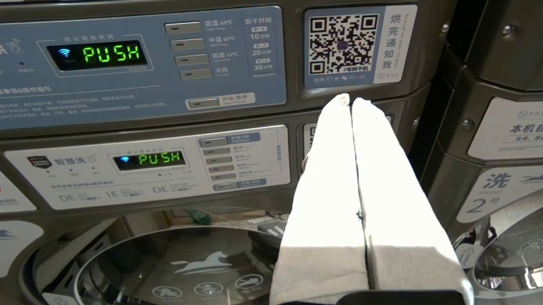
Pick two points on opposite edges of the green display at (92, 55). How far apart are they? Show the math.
Actual size ≈ 7.2 cm
Edges: (52, 58), (143, 52)
Size in pixels = sqrt((143 - 52)^2 + (58 - 52)^2) = 91 px
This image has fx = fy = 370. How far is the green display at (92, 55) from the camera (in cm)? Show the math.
Depth = focal length * actual size / size in pixels = 370 * 7.2 / 91 = 29.3 cm
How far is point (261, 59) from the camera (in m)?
0.33
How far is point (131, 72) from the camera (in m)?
0.31
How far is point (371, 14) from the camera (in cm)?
32.1
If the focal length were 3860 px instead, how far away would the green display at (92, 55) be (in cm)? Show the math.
Depth = focal length * actual size / size in pixels = 3860 * 7.2 / 91 = 305.4 cm
